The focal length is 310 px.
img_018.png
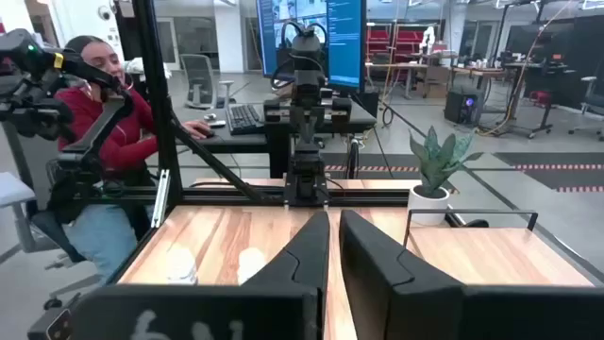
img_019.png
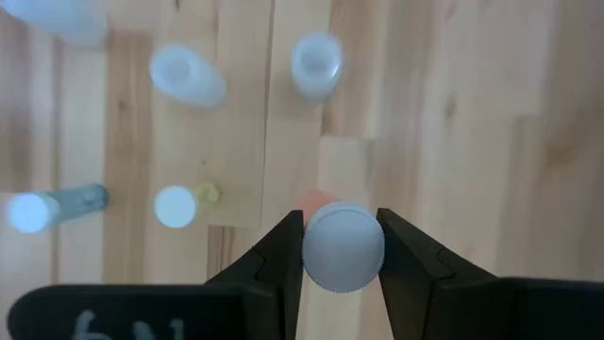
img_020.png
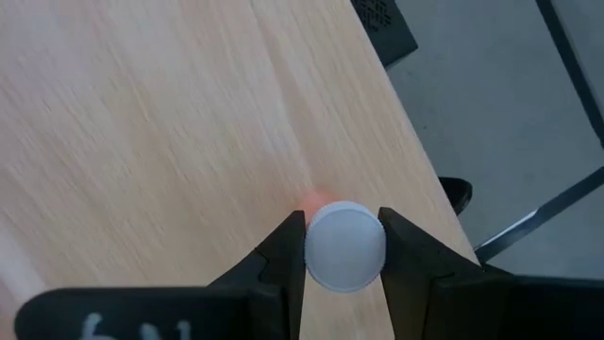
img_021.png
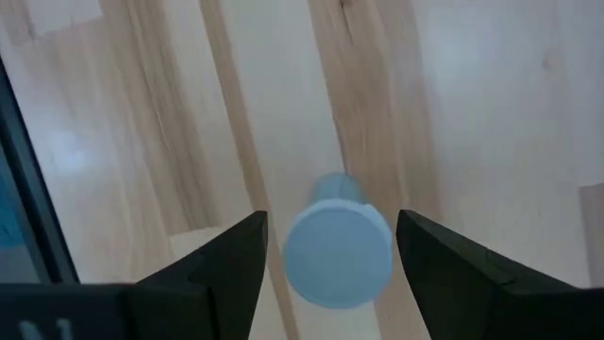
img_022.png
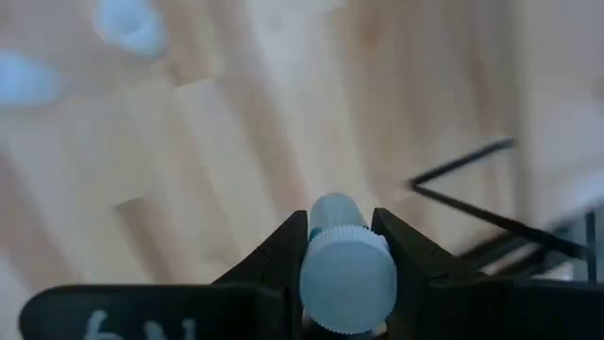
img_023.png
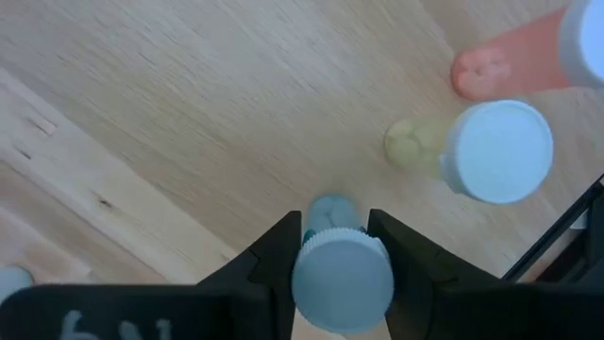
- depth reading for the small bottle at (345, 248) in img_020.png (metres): 0.09
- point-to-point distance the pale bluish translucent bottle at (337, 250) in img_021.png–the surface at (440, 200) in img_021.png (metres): 0.08
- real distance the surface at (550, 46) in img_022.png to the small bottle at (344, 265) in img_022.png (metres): 0.47
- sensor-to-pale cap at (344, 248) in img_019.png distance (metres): 0.09
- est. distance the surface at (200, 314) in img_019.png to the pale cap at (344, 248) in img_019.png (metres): 0.06
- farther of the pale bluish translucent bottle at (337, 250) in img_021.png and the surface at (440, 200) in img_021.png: surface at (440, 200) in img_021.png
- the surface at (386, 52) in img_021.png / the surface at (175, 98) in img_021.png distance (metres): 0.09
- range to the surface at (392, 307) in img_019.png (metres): 0.08
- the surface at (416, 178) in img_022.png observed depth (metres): 0.36
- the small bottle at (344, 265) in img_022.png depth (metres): 0.07
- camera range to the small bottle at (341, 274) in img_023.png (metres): 0.07
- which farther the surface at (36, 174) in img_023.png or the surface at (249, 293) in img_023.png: surface at (36, 174) in img_023.png
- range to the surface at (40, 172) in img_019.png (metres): 0.25
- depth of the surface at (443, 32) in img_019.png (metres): 0.24
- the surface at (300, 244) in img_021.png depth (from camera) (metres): 0.07
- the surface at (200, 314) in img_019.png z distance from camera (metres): 0.03
